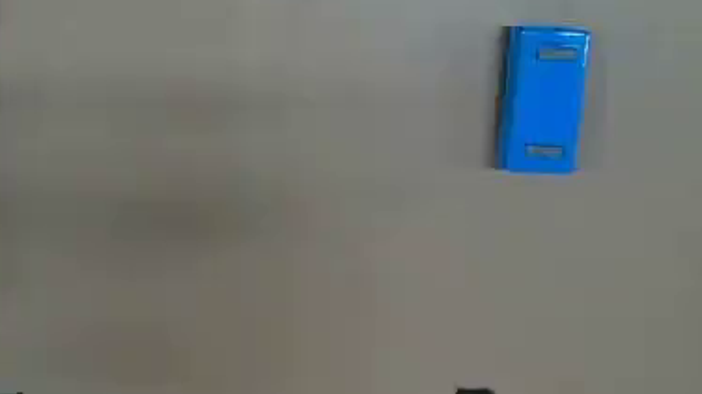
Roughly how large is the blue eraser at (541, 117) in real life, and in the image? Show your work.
True size ≈ 10.9 cm
Edge pixels: (535, 173), (551, 26)
Size in the image = √((551 - 535)² + (173 - 26)²) = 148 px
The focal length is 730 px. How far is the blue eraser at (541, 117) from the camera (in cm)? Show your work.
Depth = focal length × true size / size in the image = 730 × 10.9 / 148 = 53.8 cm
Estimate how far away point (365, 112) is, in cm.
56.9
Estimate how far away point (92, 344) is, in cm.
61.0
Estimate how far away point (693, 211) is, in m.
0.572
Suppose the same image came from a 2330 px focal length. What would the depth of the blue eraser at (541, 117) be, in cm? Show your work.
Depth = focal length × true size / size in the image = 2330 × 10.9 / 148 = 171.6 cm
